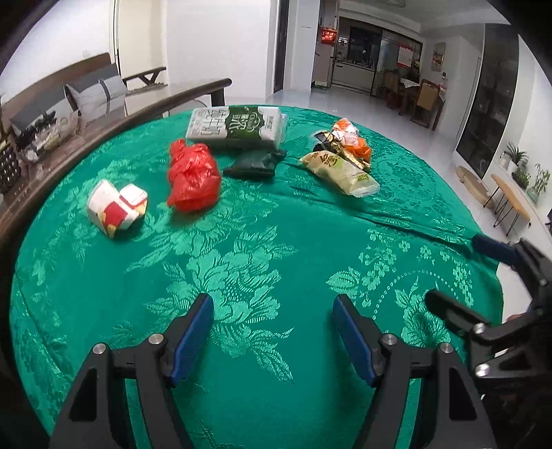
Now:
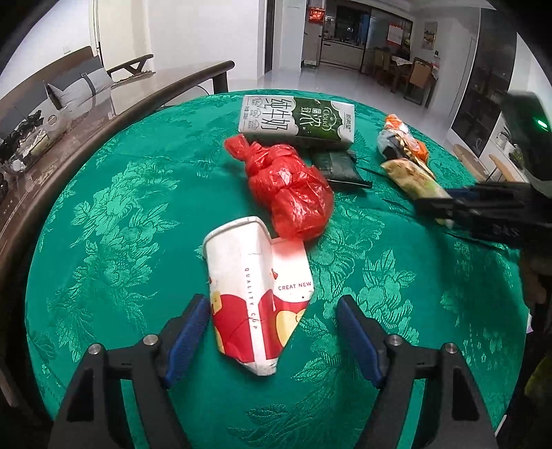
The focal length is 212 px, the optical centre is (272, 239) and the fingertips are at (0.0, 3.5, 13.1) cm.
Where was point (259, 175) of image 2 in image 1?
[173, 166]
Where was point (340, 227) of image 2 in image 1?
[232, 205]
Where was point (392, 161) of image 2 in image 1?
[311, 153]
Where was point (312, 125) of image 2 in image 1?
[238, 128]
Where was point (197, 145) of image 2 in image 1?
[162, 150]
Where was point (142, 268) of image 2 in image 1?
[95, 228]
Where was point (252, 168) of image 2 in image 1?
[173, 162]
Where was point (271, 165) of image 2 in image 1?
[182, 158]
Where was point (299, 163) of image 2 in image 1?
[203, 156]
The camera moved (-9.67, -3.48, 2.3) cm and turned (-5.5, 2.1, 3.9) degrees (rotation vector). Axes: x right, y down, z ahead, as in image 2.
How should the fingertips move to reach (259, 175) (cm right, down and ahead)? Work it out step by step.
Same point in image 1: (173, 166)
Lens distortion: too large to triangulate
Depth: about 14.6 cm
Right of the camera = (x - centre x) * depth / focal length = (259 - 272) * 14.6 / 212 = -0.9 cm
Down from the camera = (y - centre y) * depth / focal length = (175 - 239) * 14.6 / 212 = -4.4 cm
Offset = (right, down, depth) - fingertips = (-0.9, -4.4, 14.6) - (0.0, 3.5, 13.1) = (-0.9, -7.9, 1.5) cm
Is that point where the fingertips would close? no
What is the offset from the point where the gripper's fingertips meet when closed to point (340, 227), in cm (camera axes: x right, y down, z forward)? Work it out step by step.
Same point in image 1: (232, 205)
Lens distortion: small
Corrected for the turn = (232, 205) rotated by (5.5, -2.1, -3.9) degrees = (220, 187)
Disparity in x = 220 - 340 = -120 px
Pixels from centre = 220 - 272 = -52 px
Depth = (focal length * move right - pixels from centre * move ahead) / disparity = (212 * (-9.67) - (-52) * 2.3) / (-120) = (-2050.04 - (-119.6)) / (-120) = -1930.44 / (-120) = 16.1 cm
Right of the camera: about 5.4 cm
Down from the camera: about -0.9 cm
Offset = (right, down, depth) - fingertips = (5.4, -0.9, 16.1) - (0.0, 3.5, 13.1) = (5.4, -4.4, 3.0) cm
Is that point where the fingertips would close? no
